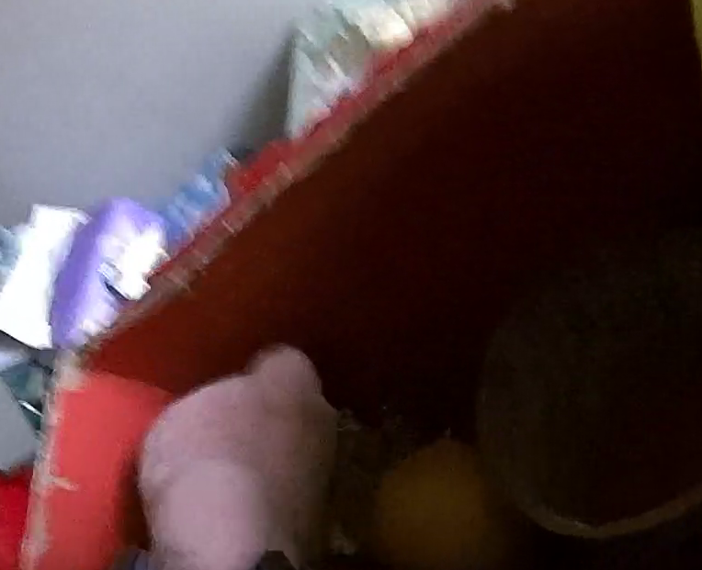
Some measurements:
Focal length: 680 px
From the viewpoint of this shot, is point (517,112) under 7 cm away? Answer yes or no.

no

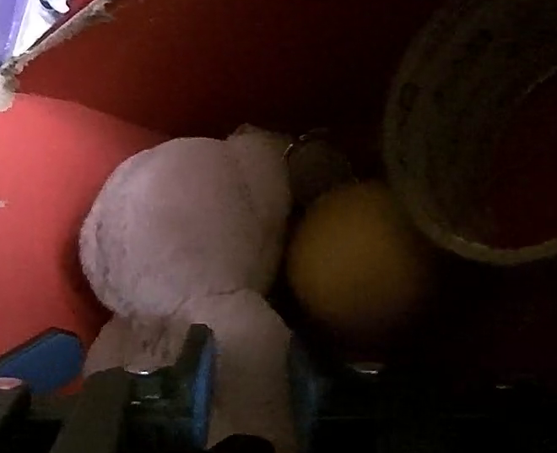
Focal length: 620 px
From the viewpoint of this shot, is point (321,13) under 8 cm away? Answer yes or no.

no

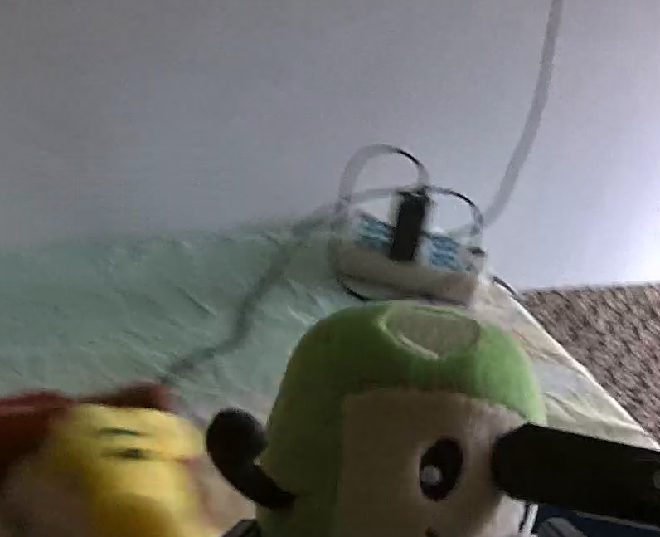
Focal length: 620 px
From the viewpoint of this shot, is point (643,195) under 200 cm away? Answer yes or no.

yes

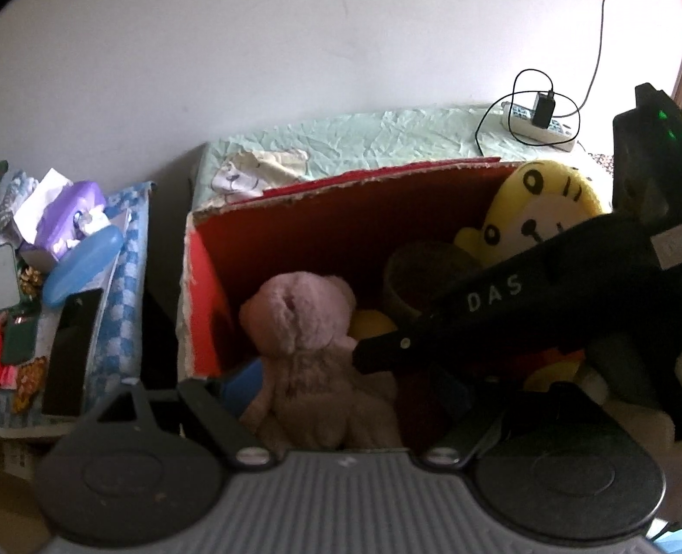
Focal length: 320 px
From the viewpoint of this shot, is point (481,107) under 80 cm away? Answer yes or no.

yes

